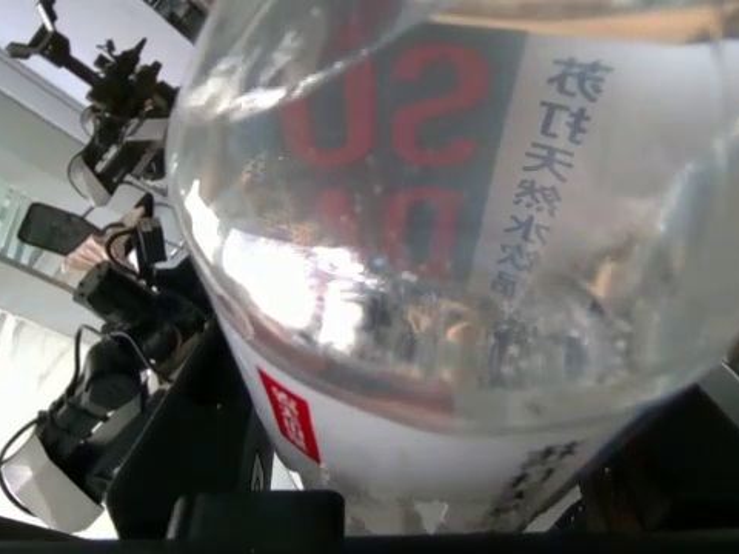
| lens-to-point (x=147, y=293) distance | 55.7 cm |
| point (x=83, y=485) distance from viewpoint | 56.6 cm |
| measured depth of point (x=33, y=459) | 55.0 cm |
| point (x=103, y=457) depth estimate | 55.9 cm |
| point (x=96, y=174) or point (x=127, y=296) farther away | Point (x=96, y=174) |
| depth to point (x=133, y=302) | 54.3 cm |
